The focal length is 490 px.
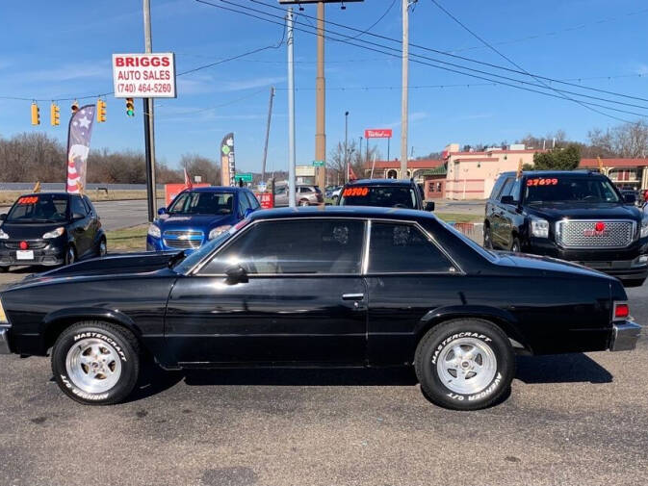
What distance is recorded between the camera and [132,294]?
3.76m

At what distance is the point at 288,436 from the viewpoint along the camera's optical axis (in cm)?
340

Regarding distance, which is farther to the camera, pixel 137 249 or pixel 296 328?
pixel 137 249

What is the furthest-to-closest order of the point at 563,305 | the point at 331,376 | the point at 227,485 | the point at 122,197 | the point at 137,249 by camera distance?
the point at 122,197
the point at 137,249
the point at 331,376
the point at 563,305
the point at 227,485

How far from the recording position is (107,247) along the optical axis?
44.8 ft

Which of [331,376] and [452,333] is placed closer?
[452,333]

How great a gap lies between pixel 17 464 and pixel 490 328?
10.9ft

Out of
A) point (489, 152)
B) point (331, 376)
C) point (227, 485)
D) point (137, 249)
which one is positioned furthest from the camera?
point (489, 152)

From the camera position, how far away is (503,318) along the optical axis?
364 centimetres

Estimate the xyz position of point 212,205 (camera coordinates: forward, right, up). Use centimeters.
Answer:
(1057, -239, 81)

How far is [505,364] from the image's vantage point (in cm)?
367

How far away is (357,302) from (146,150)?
608 inches

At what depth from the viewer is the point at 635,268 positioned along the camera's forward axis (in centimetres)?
746

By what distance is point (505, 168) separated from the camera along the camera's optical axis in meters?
54.1

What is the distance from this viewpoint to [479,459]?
3.07 m

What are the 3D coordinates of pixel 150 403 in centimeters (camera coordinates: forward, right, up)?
(395, -138, -128)

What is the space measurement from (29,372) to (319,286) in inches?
119

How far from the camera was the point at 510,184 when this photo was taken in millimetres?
10234

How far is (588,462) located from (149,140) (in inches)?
664

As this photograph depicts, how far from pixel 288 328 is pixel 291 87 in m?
11.7

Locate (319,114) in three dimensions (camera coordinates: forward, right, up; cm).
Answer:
(1992, -19, 525)

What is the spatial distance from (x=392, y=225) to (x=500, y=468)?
1870 millimetres

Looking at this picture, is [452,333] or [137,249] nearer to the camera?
[452,333]
